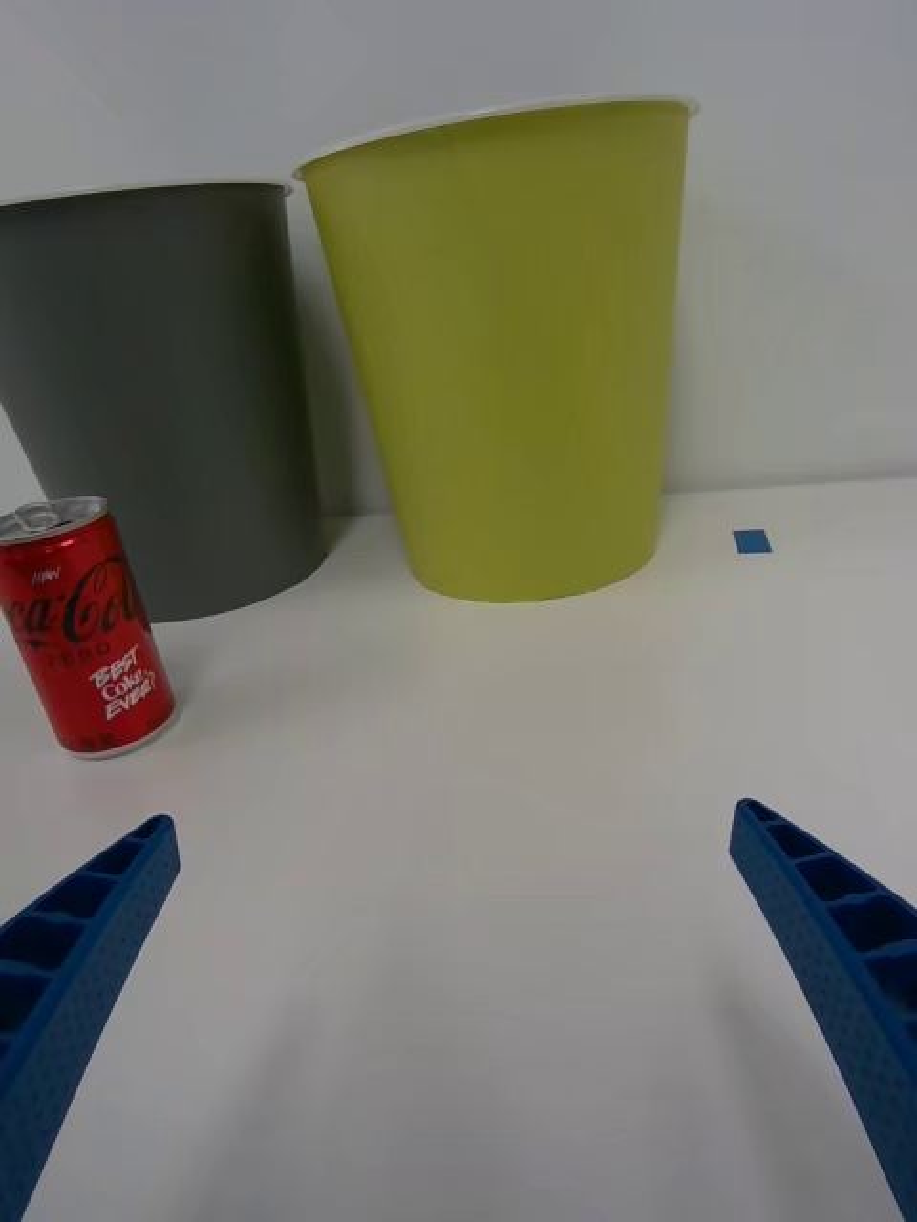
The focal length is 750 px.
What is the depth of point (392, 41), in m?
0.443
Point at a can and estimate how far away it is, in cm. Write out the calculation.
Location: (83, 627)
Opposite edges: (37, 504), (120, 748)
Size in the image = sqrt((120 - 37)^2 + (748 - 504)^2) = 258 px
True size ≈ 11.0 cm
Depth = focal length * true size / size in the image = 750 * 11.0 / 258 = 32.0 cm
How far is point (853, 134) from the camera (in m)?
0.434
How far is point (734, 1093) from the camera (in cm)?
17.1
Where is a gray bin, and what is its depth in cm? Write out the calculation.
Location: (180, 384)
Opposite edges: (130, 189), (181, 619)
Size in the image = sqrt((181 - 130)^2 + (619 - 189)^2) = 433 px
True size ≈ 22.9 cm
Depth = focal length * true size / size in the image = 750 * 22.9 / 433 = 39.7 cm
